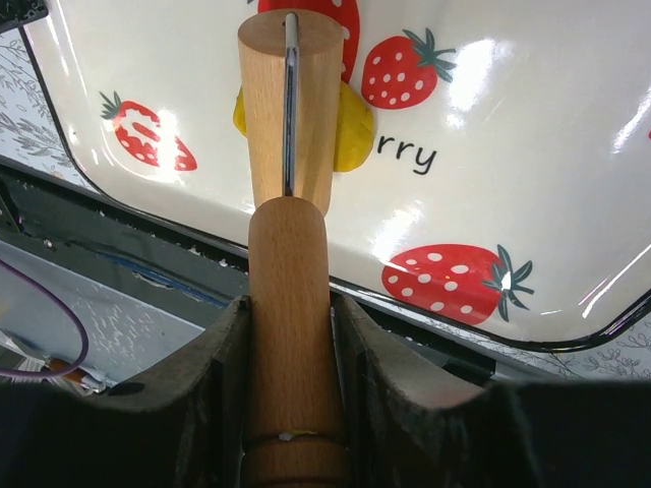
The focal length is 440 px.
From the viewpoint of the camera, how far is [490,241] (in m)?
0.25

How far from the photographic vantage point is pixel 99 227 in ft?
1.23

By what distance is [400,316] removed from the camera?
0.33 m

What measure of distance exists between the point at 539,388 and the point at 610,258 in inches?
9.16

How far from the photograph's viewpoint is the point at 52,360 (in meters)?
0.73

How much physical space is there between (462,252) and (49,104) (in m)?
0.28

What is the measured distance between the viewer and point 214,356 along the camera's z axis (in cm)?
8.9

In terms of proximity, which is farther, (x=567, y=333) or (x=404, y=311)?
(x=404, y=311)

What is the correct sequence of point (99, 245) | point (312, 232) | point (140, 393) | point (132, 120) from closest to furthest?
point (140, 393) < point (312, 232) < point (132, 120) < point (99, 245)

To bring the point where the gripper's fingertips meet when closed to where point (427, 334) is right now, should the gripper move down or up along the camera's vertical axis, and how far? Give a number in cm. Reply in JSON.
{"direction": "down", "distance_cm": 4.8}

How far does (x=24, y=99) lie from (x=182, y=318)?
0.24 m

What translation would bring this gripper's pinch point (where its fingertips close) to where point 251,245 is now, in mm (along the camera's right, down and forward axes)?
(-16, -20, 5)

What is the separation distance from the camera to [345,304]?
0.13 metres

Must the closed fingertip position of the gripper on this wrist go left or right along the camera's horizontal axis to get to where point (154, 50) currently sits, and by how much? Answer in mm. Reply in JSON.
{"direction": "left", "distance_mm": 80}

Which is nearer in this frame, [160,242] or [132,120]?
[132,120]

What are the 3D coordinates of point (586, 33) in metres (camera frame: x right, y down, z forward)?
(0.094, -0.076, 0.165)

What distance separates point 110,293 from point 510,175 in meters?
0.41

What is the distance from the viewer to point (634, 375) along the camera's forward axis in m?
0.29

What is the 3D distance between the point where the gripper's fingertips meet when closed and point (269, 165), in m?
0.07

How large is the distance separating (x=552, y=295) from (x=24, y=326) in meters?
0.74

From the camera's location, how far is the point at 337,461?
10.5 centimetres

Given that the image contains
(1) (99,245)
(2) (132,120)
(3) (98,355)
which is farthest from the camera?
(3) (98,355)

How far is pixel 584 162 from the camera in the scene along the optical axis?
198mm

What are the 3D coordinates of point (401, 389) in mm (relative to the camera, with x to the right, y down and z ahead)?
(12, 23, 71)

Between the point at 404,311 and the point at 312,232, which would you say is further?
the point at 404,311

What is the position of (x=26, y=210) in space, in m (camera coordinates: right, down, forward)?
(-0.282, -0.031, 0.396)

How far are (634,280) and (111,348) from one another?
1.934ft
